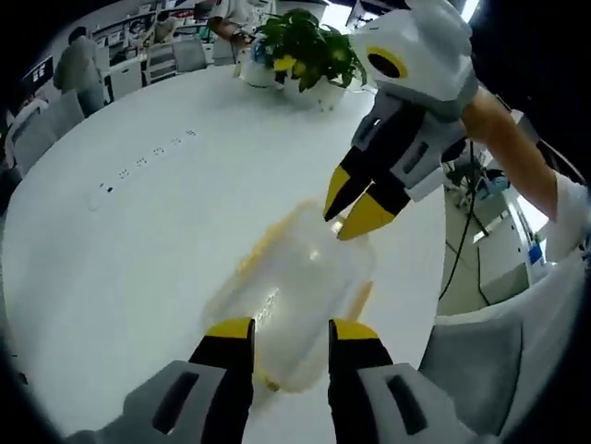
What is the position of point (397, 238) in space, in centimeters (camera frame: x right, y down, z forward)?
(19.1, 1.7, 31.7)

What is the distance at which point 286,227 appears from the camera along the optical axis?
0.275 m

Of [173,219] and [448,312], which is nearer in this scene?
[173,219]

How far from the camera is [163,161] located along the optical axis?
0.945 feet

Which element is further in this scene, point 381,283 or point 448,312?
point 448,312

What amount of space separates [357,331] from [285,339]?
13.4 cm

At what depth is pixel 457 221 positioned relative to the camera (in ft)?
6.142

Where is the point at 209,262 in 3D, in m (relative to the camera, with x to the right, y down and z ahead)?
(-0.101, 0.041, 0.221)

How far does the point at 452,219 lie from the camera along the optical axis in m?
1.851

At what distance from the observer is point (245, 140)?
0.363m

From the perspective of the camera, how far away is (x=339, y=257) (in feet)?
0.880

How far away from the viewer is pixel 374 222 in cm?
12.7

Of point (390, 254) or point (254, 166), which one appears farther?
point (254, 166)

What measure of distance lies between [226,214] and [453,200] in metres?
3.147

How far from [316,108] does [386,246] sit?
0.470 meters

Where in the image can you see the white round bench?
[111,250]

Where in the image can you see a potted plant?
(305, 52)

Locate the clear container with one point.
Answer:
[291,291]

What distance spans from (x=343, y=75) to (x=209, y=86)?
0.459m

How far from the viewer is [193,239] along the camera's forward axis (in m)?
0.231
